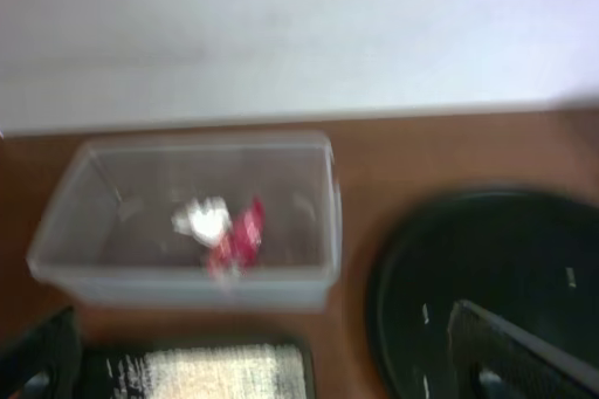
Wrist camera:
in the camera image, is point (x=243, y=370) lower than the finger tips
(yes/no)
Yes.
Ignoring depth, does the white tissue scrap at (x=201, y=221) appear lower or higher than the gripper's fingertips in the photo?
Higher.
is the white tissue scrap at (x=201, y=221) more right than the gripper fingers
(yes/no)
No.
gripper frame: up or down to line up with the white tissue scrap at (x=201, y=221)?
Down.
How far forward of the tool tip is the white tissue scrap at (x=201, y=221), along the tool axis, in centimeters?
Approximately 33.3 cm.
